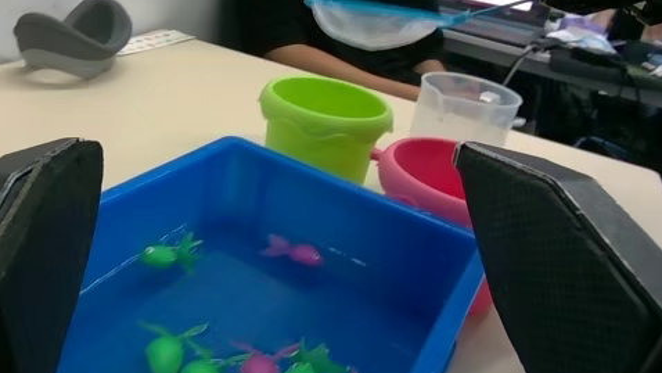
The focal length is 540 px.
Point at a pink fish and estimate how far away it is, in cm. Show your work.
Position in the image: (301, 253)
Opposite edges: (270, 245), (322, 257)
Size in pixels = √((322 - 270)² + (257 - 245)²) = 53 px
Actual size ≈ 4.0 cm
Depth = focal length × actual size / size in pixels = 540 × 4.0 / 53 = 40.8 cm
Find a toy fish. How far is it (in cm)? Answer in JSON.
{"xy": [162, 258], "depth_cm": 35.6}
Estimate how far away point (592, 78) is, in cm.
118.8
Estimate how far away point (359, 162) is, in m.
0.461
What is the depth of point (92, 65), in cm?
72.4
